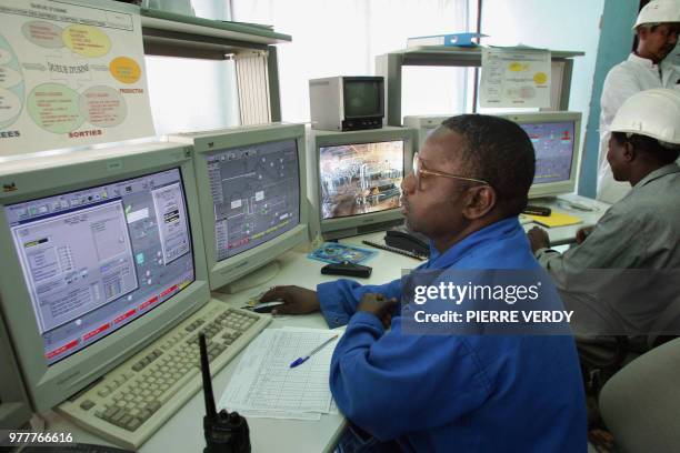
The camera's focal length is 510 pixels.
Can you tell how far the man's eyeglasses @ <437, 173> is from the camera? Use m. 0.898 metres
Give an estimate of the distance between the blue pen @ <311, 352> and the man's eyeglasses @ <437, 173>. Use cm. 40.6 centimetres
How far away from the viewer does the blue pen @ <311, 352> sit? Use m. 0.963 metres
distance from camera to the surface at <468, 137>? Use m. 0.874 metres
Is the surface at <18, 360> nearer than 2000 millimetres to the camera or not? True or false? true
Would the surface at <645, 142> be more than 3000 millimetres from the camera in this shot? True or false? false
